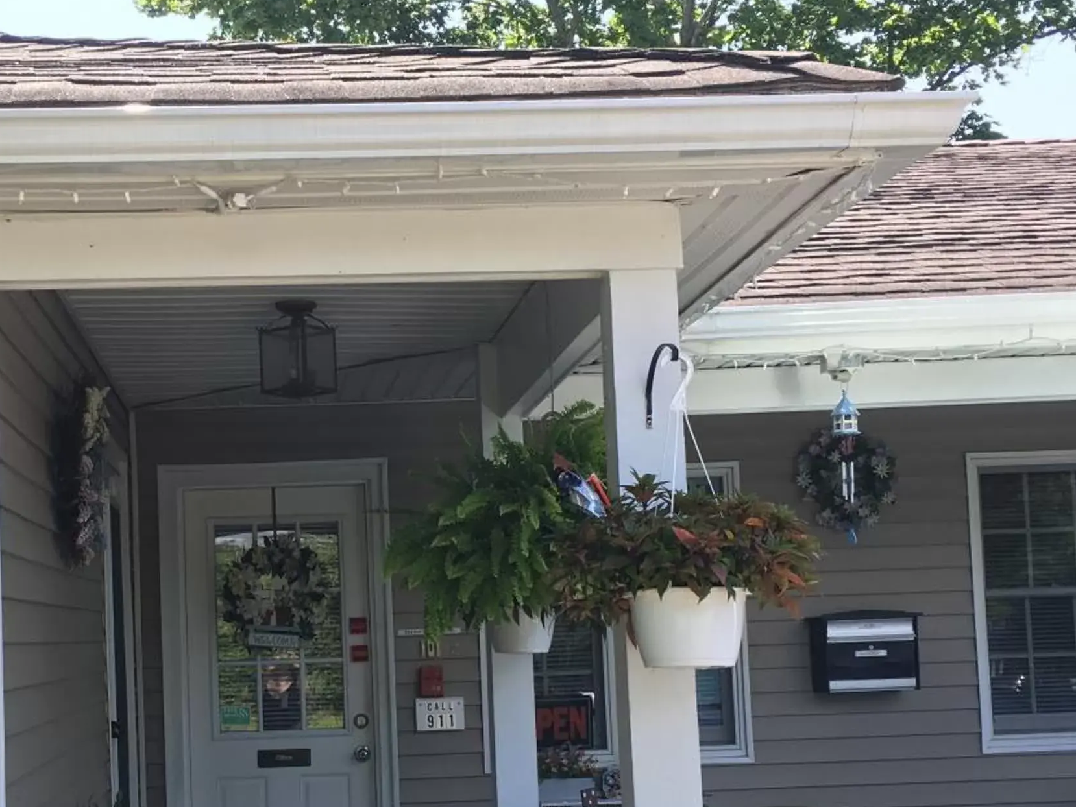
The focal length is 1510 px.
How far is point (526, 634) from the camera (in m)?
4.582
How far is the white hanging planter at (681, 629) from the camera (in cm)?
315.8
